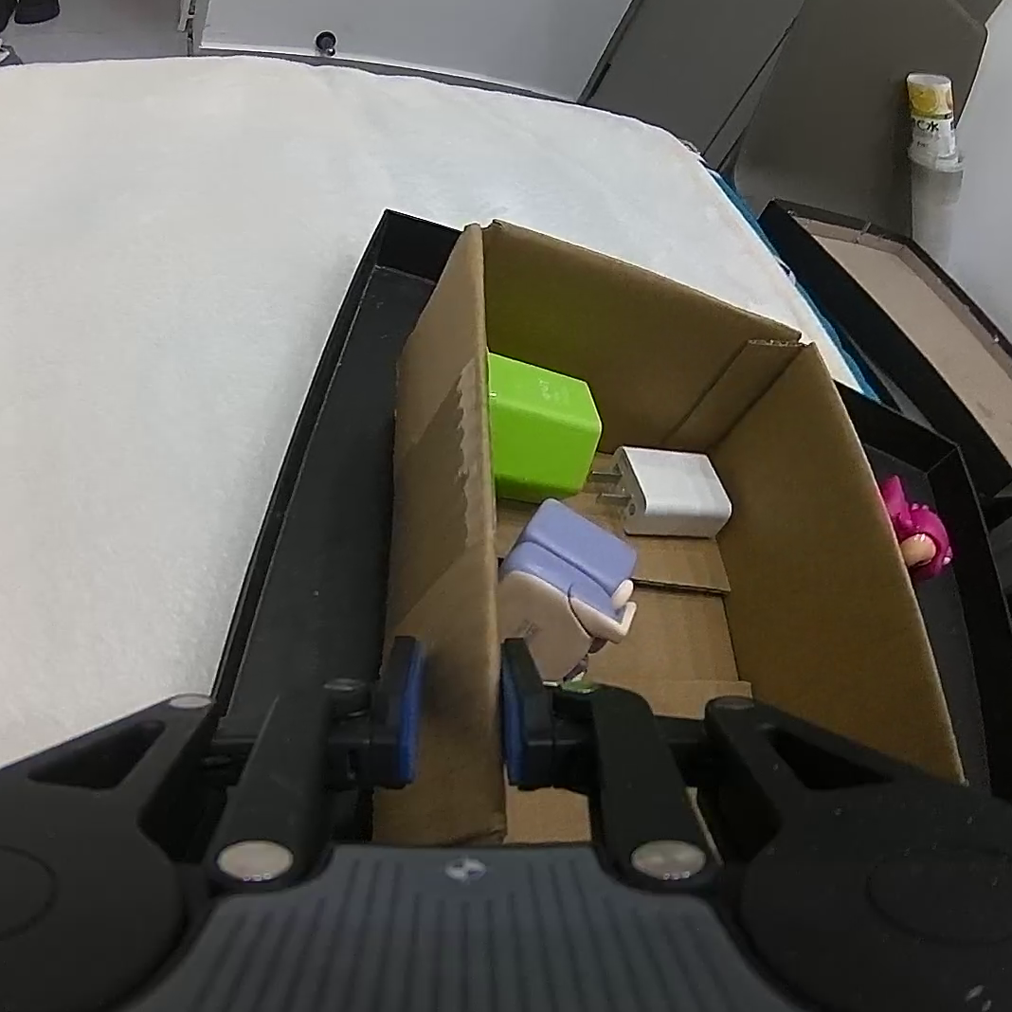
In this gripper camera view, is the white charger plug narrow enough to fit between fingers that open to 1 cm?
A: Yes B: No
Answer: B
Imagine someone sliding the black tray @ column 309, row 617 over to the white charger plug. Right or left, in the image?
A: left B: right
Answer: B
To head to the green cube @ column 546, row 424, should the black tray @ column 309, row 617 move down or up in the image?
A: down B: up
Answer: B
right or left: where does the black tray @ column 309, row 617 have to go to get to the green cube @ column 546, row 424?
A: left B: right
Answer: B
